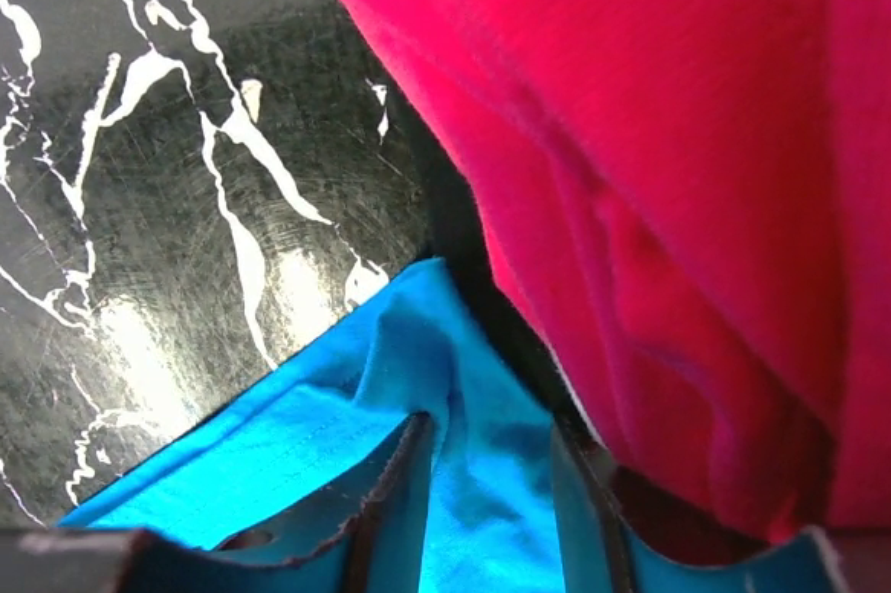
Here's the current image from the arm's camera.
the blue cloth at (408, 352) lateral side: Left
